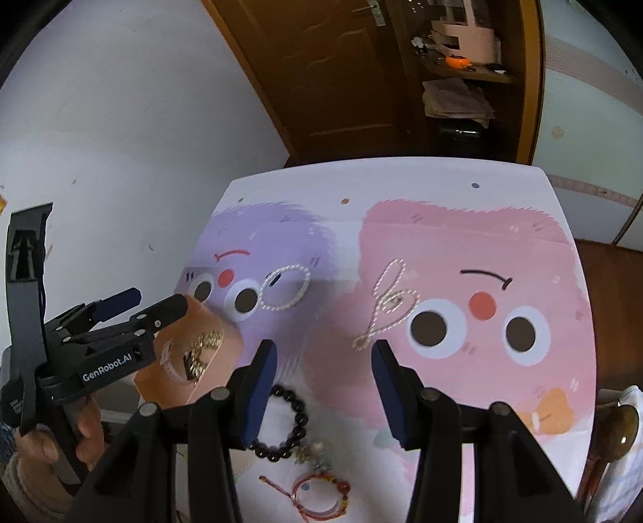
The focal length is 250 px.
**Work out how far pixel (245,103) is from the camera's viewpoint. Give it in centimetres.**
It's roughly 118.6 cm from the lens.

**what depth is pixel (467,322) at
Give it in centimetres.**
About 23.4 cm from the camera.

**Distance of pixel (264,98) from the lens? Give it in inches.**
The camera is 50.8 in from pixel (264,98).

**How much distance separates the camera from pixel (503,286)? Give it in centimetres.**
Pixel (503,286) sits about 23.8 cm away.

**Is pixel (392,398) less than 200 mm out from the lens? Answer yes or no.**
Yes

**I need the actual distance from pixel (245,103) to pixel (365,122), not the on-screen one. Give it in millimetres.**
Approximately 710 mm.

